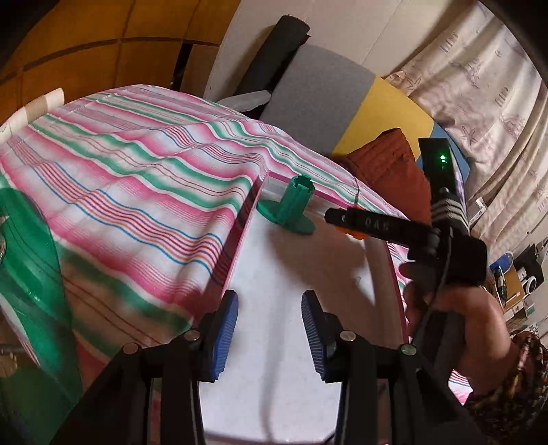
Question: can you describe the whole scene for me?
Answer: a white rectangular bin sits on a bed with a striped, wavy-patterned cover, and there's a green object and something orange at its far end. black gripper fingers reach in from the bottom, and a hand holding a black device comes in from the right. cushions and a light curtain are in the background.

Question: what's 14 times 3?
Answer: 14 times 3 is 42.

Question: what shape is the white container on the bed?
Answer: it's rectangular with raised sides.

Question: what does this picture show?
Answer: it shows a gripper's view of a white bin with a couple of small things in it, resting on a striped bedspread.

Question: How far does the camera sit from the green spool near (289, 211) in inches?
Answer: The camera is 9.2 inches from the green spool near (289, 211).

